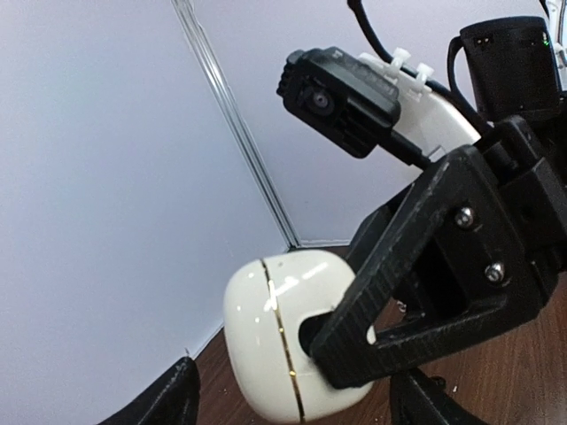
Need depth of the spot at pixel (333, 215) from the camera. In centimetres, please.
82.2 cm.

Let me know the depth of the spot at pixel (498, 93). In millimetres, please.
125 mm.

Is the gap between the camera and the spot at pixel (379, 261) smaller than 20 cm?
Yes.

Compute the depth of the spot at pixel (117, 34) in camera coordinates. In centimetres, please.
54.5 cm.

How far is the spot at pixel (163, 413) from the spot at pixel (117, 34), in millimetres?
802 mm.

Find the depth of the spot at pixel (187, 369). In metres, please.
0.085 m.

